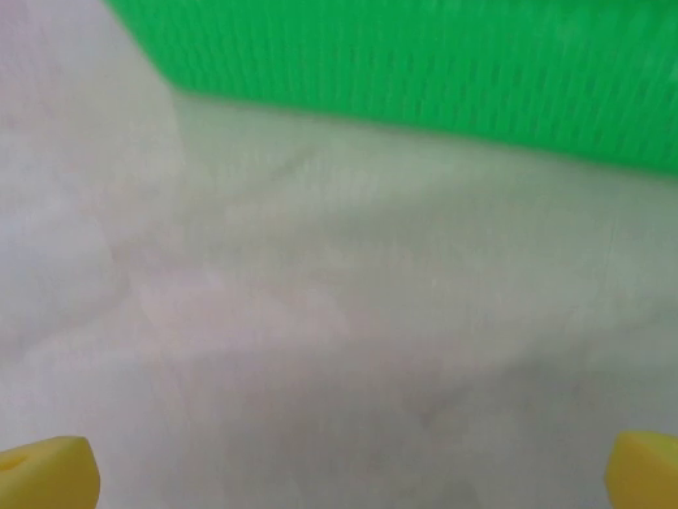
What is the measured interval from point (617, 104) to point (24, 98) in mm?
301

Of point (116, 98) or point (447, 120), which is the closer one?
point (447, 120)

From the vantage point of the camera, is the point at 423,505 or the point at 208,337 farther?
the point at 208,337

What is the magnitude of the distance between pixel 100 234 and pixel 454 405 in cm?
15.8

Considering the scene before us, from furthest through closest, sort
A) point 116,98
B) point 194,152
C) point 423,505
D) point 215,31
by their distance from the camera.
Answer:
point 116,98, point 194,152, point 215,31, point 423,505

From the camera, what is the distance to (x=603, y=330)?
15.5 centimetres

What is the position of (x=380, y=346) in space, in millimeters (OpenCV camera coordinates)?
(13, 30, 163)

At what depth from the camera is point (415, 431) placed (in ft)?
0.474

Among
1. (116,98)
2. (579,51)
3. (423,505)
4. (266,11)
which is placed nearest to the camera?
(423,505)

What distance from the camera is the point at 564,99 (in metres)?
0.176

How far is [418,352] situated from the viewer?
0.160 meters

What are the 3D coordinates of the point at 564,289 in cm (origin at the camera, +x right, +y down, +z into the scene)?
(7.4, 1.2, 16.6)

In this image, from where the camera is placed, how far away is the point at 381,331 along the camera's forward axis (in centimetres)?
16.6

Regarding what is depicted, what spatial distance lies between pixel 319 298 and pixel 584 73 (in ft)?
0.375

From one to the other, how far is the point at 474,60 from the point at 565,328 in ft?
0.313

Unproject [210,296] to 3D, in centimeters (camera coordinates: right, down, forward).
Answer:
(-4.7, 1.5, 18.5)

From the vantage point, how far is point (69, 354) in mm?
179

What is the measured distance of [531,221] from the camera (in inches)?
7.29

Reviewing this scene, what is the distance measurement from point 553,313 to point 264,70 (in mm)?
155

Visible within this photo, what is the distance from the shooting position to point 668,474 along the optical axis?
0.076 m

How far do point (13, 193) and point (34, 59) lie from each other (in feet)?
0.420

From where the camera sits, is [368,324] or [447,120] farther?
[447,120]

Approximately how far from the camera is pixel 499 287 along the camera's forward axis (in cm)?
17.0
